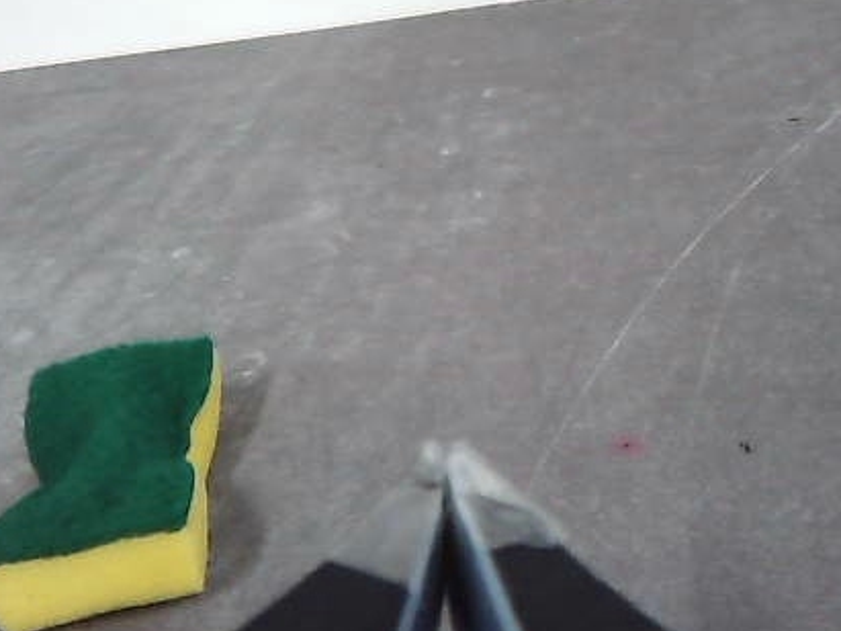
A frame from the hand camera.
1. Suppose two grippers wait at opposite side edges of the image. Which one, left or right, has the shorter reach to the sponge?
left
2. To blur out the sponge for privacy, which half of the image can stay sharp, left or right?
right
